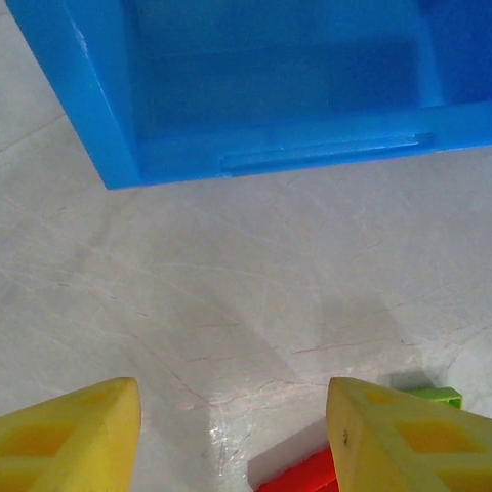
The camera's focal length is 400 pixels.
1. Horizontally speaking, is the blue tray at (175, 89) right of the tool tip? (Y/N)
N
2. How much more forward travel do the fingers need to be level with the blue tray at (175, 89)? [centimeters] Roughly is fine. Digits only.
12
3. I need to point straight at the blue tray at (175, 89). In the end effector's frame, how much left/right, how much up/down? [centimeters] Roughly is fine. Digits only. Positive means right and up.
[-2, 6]
